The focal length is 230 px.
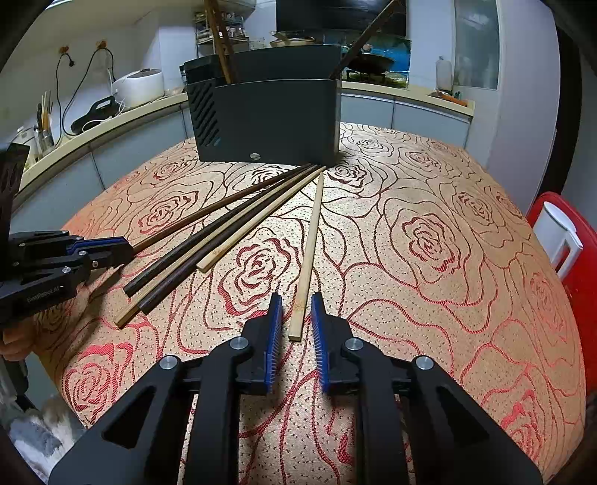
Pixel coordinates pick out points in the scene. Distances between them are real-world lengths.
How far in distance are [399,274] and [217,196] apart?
0.629 feet

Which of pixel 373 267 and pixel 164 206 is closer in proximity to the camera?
pixel 373 267

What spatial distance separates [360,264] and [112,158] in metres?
0.802

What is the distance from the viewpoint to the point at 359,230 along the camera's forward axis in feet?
0.605

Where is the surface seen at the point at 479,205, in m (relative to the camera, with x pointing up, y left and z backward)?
(0.050, -0.232, -0.221)

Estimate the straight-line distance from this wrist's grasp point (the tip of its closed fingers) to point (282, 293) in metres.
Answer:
0.015

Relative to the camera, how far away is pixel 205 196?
0.235 metres

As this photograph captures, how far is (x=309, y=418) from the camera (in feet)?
0.274

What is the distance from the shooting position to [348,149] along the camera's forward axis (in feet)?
1.114

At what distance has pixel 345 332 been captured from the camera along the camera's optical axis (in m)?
0.090

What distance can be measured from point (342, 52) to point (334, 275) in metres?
0.270

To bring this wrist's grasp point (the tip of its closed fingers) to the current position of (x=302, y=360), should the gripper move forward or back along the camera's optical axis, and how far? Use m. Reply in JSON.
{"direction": "back", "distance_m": 0.023}

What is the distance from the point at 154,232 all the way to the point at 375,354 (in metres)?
0.206

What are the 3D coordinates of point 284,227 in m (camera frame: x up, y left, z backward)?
(0.015, 0.010, -0.189)

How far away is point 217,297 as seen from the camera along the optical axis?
136 millimetres

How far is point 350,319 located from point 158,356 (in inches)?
4.49

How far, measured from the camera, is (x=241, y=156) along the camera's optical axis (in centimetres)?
30.1

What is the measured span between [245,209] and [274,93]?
0.489 ft

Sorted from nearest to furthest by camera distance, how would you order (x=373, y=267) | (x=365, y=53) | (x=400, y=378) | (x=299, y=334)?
(x=400, y=378) → (x=299, y=334) → (x=373, y=267) → (x=365, y=53)

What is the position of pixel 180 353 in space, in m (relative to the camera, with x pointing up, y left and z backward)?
(-0.061, 0.065, -0.106)

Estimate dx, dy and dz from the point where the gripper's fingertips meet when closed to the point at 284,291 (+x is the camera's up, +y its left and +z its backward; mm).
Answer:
(8, 9, -11)

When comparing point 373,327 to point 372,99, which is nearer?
point 373,327

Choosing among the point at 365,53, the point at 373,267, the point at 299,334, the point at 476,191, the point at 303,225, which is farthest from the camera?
the point at 365,53

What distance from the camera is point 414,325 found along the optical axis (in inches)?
4.62

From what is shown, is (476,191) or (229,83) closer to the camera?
(229,83)

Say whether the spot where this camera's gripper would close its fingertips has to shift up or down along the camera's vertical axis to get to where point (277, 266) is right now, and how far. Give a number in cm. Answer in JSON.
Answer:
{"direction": "up", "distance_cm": 2.2}

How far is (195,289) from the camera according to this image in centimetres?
14.1
